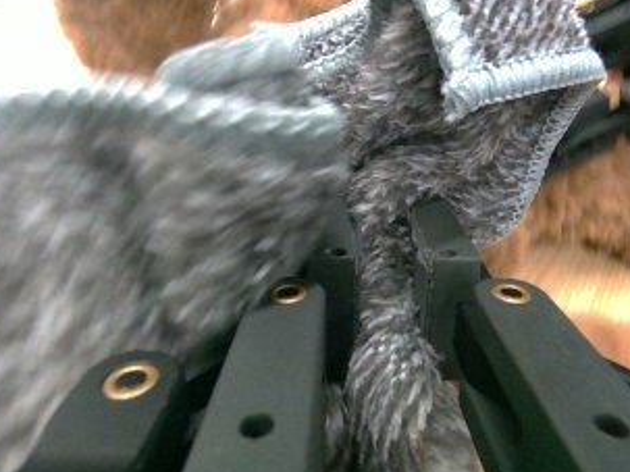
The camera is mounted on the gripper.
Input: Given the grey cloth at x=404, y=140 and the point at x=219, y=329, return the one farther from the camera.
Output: The grey cloth at x=404, y=140.
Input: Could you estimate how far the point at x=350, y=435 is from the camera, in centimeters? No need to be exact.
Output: 8 centimeters.
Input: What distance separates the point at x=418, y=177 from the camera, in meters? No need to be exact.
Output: 0.10 meters.
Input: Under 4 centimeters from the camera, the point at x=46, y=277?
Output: No.
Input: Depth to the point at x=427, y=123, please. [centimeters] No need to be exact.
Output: 10 centimeters.
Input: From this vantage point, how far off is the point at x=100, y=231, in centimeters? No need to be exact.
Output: 9 centimeters.
